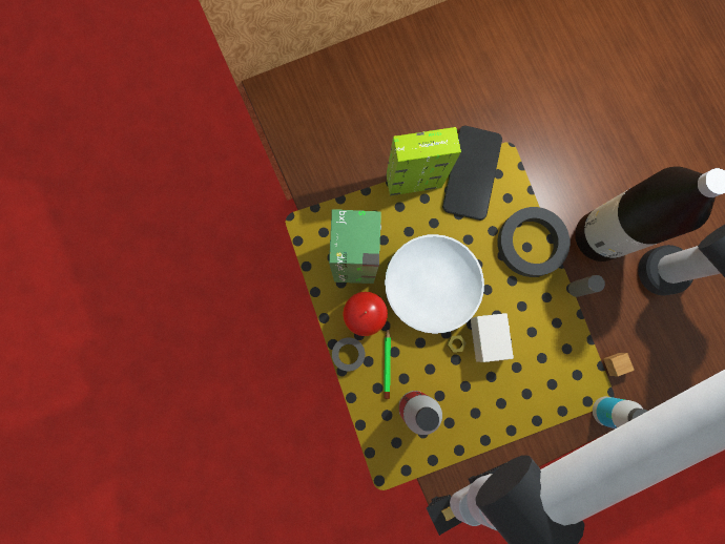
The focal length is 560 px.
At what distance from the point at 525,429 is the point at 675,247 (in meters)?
0.38

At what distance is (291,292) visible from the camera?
5.503 feet

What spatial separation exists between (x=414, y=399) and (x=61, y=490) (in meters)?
1.29

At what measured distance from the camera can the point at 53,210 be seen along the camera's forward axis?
5.580 feet

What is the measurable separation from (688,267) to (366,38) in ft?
2.12

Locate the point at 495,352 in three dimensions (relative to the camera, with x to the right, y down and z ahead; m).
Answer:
(0.204, 0.123, 0.855)

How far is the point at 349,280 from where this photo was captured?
89.4cm

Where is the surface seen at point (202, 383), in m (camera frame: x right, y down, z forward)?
(-0.461, 0.323, 1.637)

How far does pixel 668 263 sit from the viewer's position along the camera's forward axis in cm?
86.5

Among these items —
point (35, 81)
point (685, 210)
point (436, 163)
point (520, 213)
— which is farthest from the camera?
point (35, 81)

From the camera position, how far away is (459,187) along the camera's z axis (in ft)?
3.07

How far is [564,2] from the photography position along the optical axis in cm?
99.8

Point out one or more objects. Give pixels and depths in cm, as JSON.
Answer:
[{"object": "bottle", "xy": [420, 412], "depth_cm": 73.8}, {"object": "box", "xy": [421, 161], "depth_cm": 78.4}, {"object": "pencil", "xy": [387, 365], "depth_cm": 89.2}, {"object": "bowl", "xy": [434, 284], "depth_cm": 91.7}]

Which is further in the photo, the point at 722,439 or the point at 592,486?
the point at 592,486

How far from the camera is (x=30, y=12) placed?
1.79 m

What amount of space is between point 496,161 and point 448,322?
0.29 meters

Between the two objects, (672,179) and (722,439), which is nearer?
(722,439)

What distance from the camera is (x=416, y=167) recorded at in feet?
2.65
